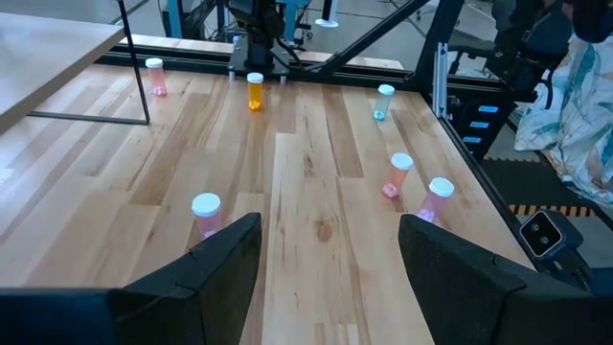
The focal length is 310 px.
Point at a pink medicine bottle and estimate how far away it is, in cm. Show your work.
Location: (154, 62)
Edge pixels: (153, 58), (159, 95)
Span in pixels = sqrt((159 - 153)^2 + (95 - 58)^2) = 37 px
Real span: about 6.6 cm
Distance = focal length * real span / span in pixels = 310 * 6.6 / 37 = 55.3 cm
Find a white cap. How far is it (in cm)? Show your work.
Location: (207, 201)
Edge pixels: (192, 205), (220, 205)
Span in pixels = 220 - 192 = 28 px
Real span: about 2.8 cm
Distance = focal length * real span / span in pixels = 310 * 2.8 / 28 = 31.0 cm
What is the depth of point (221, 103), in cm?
57.3
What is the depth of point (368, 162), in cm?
48.8
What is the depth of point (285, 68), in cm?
66.3
